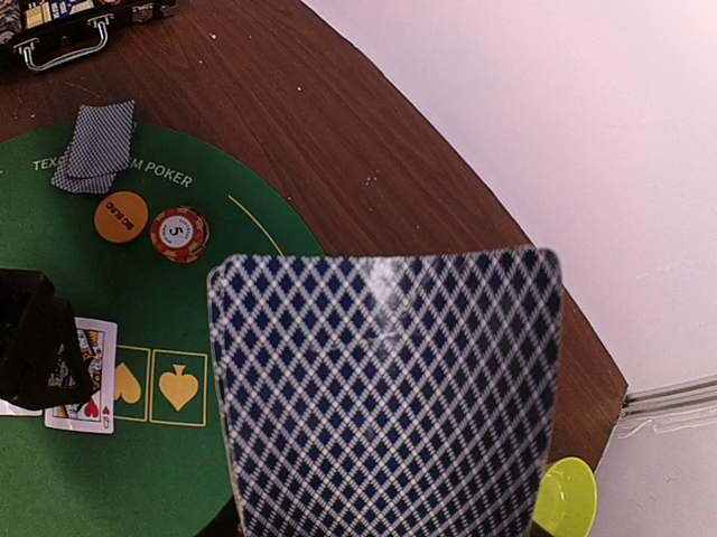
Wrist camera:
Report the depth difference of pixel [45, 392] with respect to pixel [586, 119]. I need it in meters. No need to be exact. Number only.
-0.20
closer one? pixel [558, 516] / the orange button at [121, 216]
orange button at [121, 216]
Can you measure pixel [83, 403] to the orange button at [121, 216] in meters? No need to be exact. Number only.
0.16
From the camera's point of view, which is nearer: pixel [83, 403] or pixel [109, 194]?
pixel [83, 403]
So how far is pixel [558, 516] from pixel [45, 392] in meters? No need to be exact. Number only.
0.47
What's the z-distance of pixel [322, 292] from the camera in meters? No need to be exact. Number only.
0.06
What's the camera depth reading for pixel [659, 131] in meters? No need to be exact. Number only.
0.29
